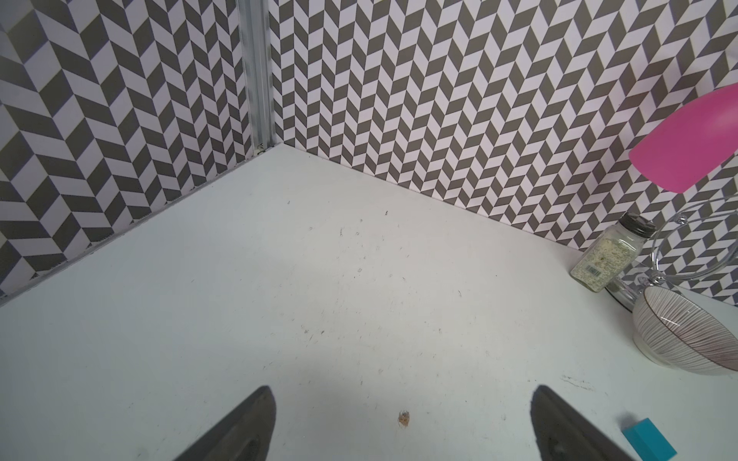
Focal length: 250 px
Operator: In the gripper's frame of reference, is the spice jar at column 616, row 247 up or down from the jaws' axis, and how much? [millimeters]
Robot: The TCP, moving up or down in the gripper's own frame to center on the spice jar at column 616, row 247, needs to go 71 mm down.
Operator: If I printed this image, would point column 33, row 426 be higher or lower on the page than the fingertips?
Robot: Point column 33, row 426 is lower in the image.
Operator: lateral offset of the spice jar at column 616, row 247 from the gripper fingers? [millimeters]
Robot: For the spice jar at column 616, row 247: 318 mm to the right.
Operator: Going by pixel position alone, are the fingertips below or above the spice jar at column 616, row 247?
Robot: In the shot, the fingertips are below the spice jar at column 616, row 247.
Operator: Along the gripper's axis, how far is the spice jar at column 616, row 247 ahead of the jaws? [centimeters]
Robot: 27.4 cm in the pointing direction.
